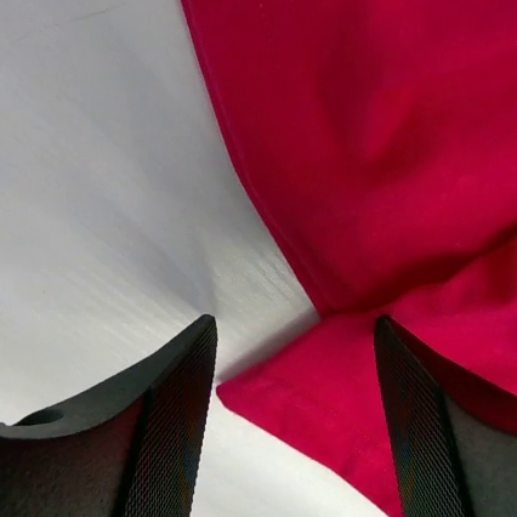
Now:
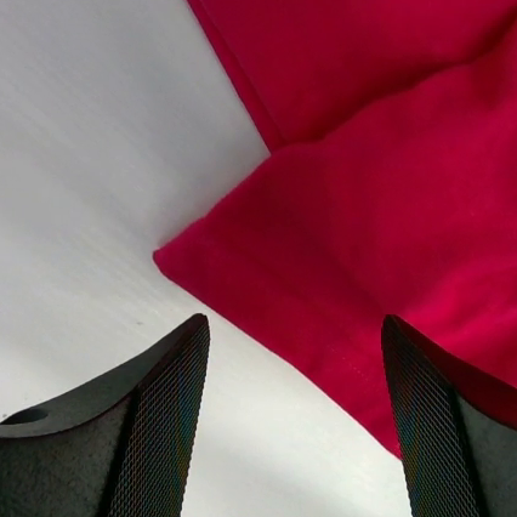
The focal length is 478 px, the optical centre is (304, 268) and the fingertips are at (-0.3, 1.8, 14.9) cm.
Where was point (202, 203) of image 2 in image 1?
[266, 355]
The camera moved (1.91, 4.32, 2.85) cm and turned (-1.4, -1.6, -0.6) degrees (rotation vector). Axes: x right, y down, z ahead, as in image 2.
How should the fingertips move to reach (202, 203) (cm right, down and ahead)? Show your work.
Same point in image 1: (266, 355)
Lens distortion: small
Without the rotation = (266, 355) rotated by (1.4, 1.6, 0.6) degrees = (279, 343)
Parallax in y = 343 - 203 = 140 px
Pixels from centre = 343 - 268 = 75 px
Depth = (focal length · move down - pixels from centre · move ahead) / parallax = (478 · 4.32 - 75 · 2.85) / 140 = (2064.96 - 213.75) / 140 = 1851.21 / 140 = 13.2 cm
Right of the camera = (x - centre x) · depth / focal length = (202 - 304) · 13.2 / 478 = -2.8 cm
Down from the camera = (y - centre y) · depth / focal length = (203 - 268) · 13.2 / 478 = -1.8 cm
Offset = (right, down, depth) - fingertips = (-2.8, -1.8, 13.2) - (-0.3, 1.8, 14.9) = (-2.5, -3.6, -1.7) cm
Would the fingertips close on that exact spot? no
